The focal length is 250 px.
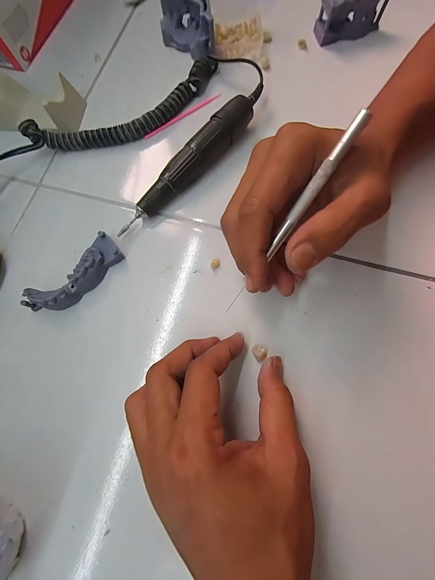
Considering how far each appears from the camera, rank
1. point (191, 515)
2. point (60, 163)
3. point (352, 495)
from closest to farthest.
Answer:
point (191, 515) → point (352, 495) → point (60, 163)

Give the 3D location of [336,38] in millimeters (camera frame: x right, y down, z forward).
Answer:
(134, -284, 277)

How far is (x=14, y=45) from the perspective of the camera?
0.266 meters

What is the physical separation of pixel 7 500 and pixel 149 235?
0.750 feet

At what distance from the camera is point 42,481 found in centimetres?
19.4

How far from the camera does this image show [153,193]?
0.217 m

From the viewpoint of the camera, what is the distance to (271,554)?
11.4 cm

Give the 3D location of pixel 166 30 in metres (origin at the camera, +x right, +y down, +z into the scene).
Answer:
(-0.057, -0.286, 0.270)

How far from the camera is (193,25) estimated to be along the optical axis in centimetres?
26.4

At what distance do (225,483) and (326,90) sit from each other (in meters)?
0.444

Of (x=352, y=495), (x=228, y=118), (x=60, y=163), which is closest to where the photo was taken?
(x=352, y=495)

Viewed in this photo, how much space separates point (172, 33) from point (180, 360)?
1.148ft

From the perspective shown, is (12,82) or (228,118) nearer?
(228,118)

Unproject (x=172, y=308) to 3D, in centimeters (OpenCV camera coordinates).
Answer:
(-3.9, 1.6, 21.2)

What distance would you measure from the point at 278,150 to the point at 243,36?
0.805ft

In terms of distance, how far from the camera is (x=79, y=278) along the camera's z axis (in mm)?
202

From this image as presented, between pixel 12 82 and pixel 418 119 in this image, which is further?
pixel 12 82

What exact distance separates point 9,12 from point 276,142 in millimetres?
336

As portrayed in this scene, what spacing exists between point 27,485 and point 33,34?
45.1 centimetres

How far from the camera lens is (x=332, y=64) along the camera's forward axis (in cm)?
29.4

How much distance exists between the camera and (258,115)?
254 mm

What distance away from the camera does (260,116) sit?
25.5 cm

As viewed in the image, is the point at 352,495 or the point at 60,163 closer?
the point at 352,495
